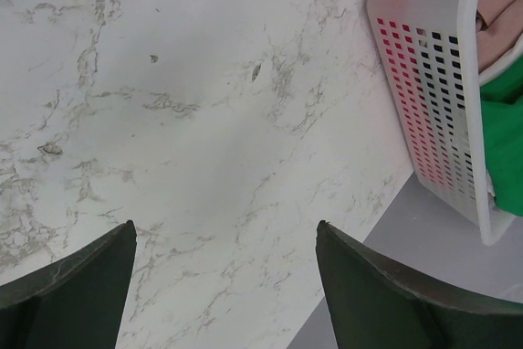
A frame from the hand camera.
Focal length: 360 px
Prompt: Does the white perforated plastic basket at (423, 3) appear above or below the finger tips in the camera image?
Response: above

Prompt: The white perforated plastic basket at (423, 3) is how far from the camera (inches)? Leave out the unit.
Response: 9.3

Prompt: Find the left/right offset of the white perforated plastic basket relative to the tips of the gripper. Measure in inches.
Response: right: 5.2

